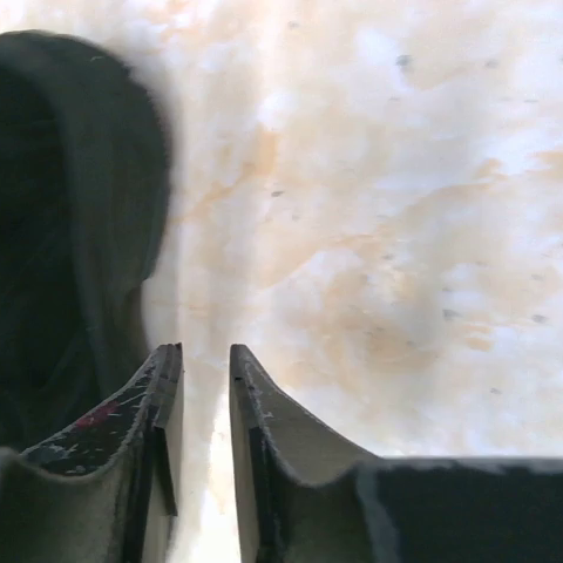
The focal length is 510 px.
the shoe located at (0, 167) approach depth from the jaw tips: 4.6 cm
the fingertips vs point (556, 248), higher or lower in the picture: lower
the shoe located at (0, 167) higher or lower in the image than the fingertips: higher
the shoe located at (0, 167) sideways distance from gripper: left by 6.2 cm
